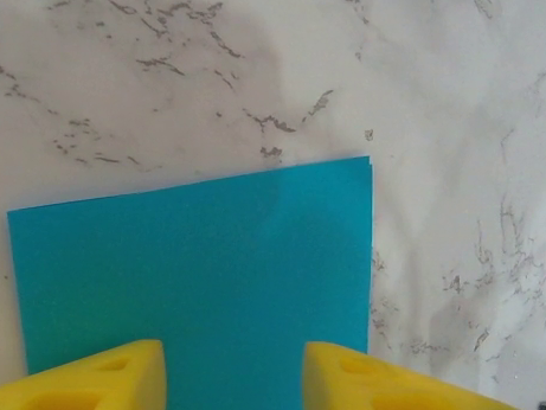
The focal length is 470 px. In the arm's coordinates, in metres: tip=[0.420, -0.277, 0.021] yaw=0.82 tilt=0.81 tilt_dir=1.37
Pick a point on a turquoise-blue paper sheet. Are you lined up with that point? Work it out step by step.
Turquoise-blue paper sheet: at (239, 269)
Where the gripper would land, going straight down: (206, 351)
Offset right in the image ≈ 0.010 m
Offset up in the image ≈ 0.017 m
Image right, in the arm's axes = (cos(yaw), sin(yaw)) = (cos(0.82), sin(0.82)) = (0.682, 0.731)
Image up, in the arm's axes = (-sin(yaw), cos(yaw)) = (-0.731, 0.682)
Move = offset right × image right + offset up × image up = 0.010 × (0.682, 0.731) + 0.017 × (-0.731, 0.682) = (-0.006, 0.019) m
New position = tip + move = (0.420, -0.277) + (-0.006, 0.019) = (0.414, -0.258) m
Distance to move = √((-0.006)² + 0.019²) = 0.01992 m
Lined up (within 0.02 m)? 0.01992 < 0.02, so yes
